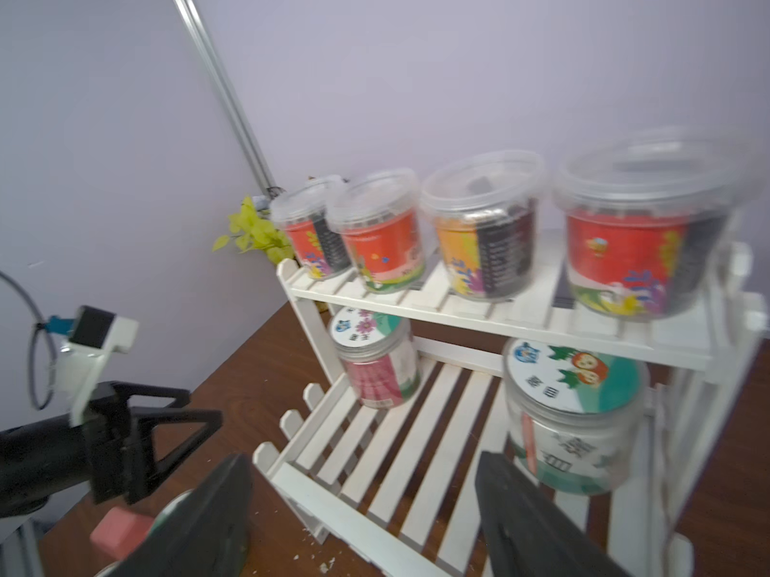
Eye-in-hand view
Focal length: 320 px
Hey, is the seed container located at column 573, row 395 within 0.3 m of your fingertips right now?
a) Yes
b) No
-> a)
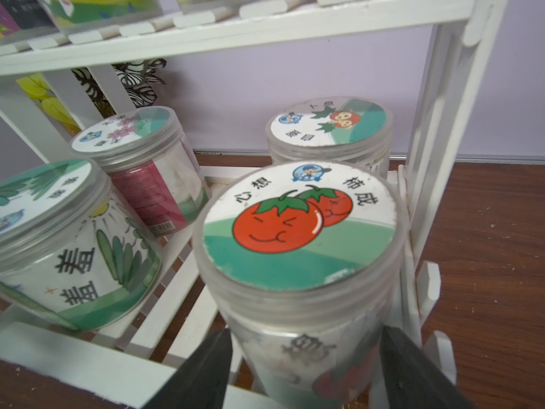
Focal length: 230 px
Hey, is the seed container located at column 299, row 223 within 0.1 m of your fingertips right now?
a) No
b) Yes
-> b)
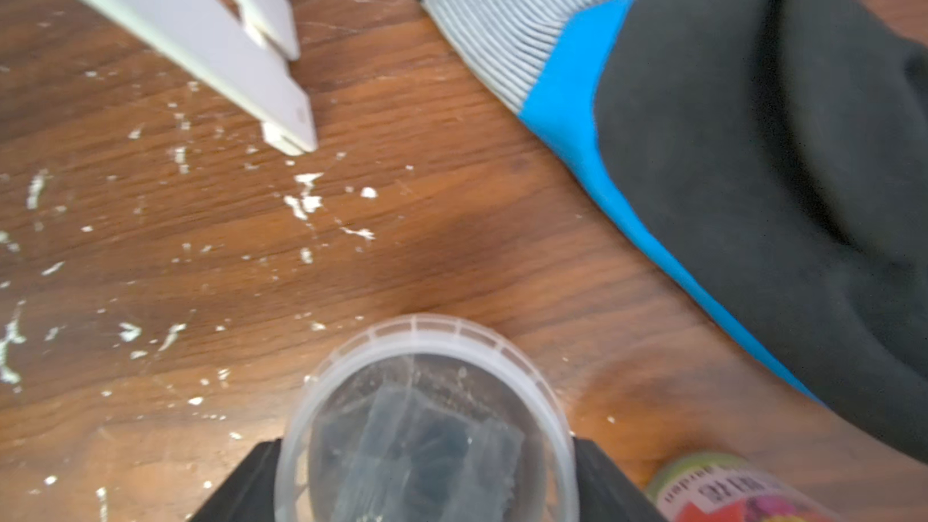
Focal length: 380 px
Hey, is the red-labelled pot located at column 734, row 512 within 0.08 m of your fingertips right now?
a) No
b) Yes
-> a)
